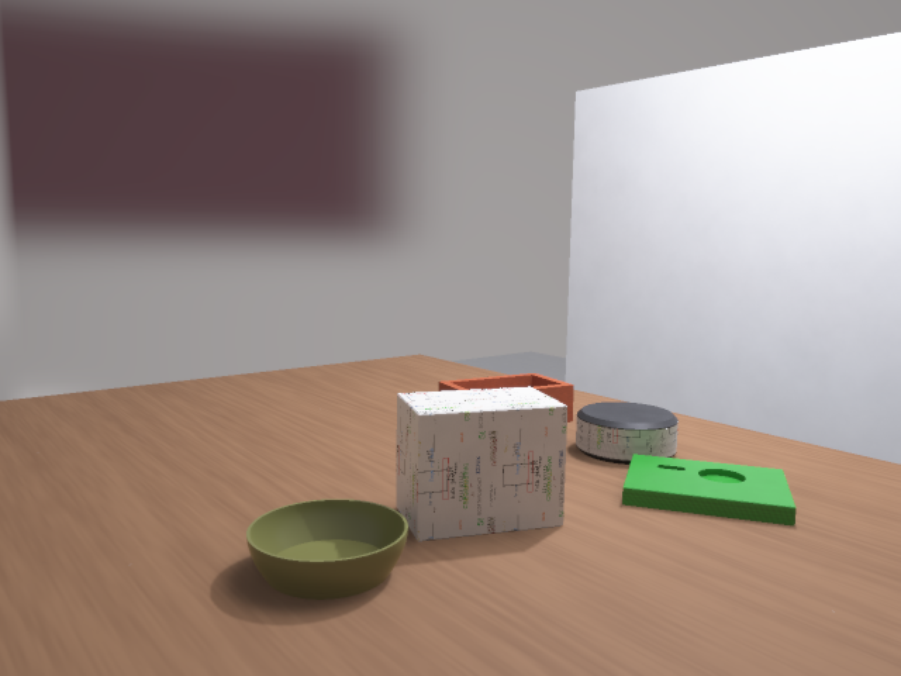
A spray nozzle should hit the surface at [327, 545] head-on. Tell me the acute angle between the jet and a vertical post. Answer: 2 deg
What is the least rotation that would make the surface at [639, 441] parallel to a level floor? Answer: 90 deg
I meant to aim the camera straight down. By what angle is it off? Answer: 82 deg
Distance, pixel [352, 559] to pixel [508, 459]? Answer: 12.9 centimetres
